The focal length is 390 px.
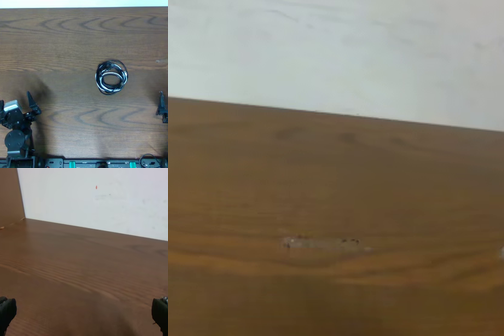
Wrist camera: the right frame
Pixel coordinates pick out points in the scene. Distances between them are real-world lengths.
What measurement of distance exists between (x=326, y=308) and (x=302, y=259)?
0.05 metres

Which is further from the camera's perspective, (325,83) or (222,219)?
(325,83)

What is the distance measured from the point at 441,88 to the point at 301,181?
11.80 inches

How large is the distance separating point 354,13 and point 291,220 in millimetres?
323

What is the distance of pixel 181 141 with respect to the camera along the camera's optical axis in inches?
18.93

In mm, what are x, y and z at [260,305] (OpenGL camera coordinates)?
(-57, -104, -293)

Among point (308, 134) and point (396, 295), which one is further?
point (308, 134)

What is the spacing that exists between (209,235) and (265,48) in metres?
0.32

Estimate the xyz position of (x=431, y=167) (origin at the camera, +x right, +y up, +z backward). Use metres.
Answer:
(0.124, 0.001, -0.524)

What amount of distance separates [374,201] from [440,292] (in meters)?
0.13

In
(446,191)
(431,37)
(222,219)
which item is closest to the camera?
(222,219)

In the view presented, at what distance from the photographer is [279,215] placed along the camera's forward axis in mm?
387

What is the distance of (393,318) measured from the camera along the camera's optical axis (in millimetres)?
303

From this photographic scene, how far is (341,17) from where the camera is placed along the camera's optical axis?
1.813 ft

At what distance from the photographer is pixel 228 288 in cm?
30.1

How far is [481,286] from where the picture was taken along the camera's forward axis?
1.145 ft

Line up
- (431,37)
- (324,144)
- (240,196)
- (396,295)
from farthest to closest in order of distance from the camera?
(431,37) → (324,144) → (240,196) → (396,295)

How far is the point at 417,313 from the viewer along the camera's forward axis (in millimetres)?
310

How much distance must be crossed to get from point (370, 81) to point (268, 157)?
0.711ft

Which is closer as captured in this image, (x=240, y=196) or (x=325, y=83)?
(x=240, y=196)

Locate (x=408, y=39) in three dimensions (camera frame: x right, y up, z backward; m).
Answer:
(0.103, 0.186, -0.576)

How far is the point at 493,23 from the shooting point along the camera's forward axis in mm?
574

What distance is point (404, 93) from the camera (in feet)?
2.03
